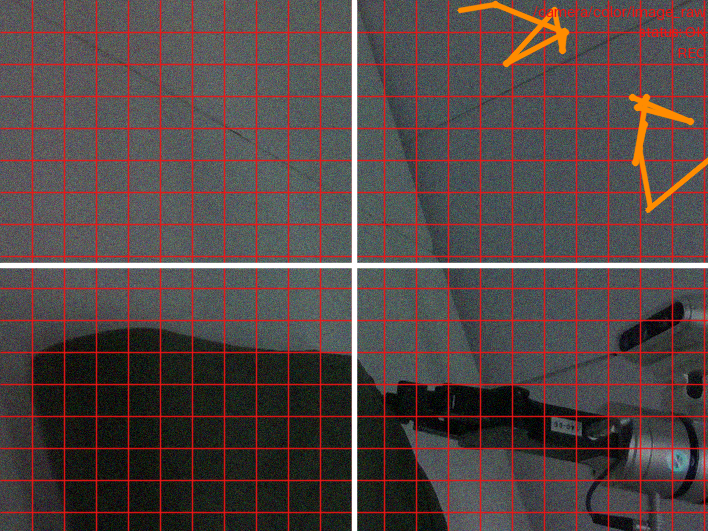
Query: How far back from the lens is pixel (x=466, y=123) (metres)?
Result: 0.940 m.
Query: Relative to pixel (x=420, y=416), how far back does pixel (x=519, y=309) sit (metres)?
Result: 0.371 m.
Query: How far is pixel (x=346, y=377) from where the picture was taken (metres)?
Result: 0.445 m.
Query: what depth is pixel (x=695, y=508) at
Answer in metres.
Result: 0.754 m.
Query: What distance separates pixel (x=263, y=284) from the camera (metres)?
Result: 0.451 m.
